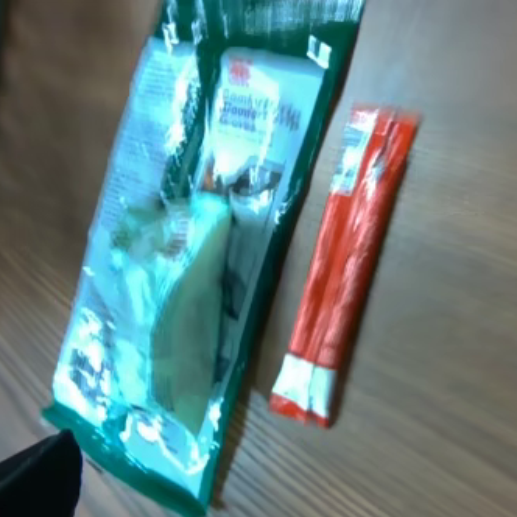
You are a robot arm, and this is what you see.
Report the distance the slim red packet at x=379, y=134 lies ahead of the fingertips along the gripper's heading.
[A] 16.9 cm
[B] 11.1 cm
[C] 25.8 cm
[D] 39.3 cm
A
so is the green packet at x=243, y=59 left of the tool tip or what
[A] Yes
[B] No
A
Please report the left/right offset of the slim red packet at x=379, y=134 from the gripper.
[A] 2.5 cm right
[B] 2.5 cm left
A
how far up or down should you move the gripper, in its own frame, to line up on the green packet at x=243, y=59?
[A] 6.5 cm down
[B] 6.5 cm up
B
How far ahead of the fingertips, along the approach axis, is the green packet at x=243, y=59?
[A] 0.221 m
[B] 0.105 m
A
